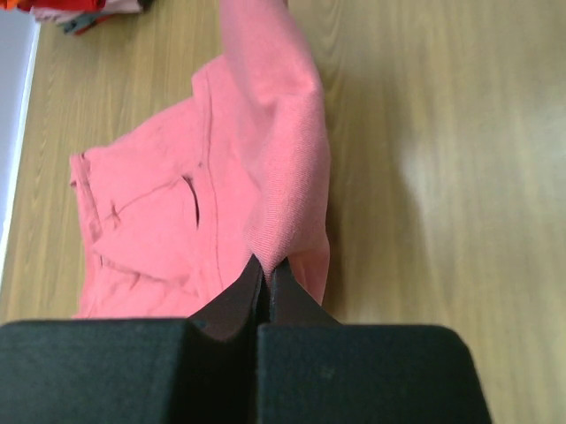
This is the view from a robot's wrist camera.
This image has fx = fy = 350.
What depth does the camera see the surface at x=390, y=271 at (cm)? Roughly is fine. Maybe 24 centimetres.
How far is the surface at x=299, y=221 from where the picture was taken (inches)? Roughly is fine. Close to 5 inches.
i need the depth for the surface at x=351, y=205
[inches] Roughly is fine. It's about 10 inches away.
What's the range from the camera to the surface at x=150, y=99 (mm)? 397 millimetres or so.
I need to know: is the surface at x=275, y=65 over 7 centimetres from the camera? Yes
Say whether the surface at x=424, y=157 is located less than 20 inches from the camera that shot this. Yes
